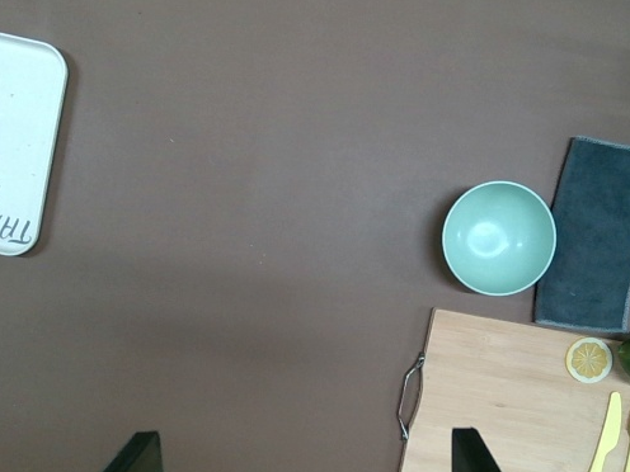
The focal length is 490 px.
- the green bowl at (499, 236) real width: 0.134 metres
- the wooden board at (509, 409) observed depth: 0.622 metres
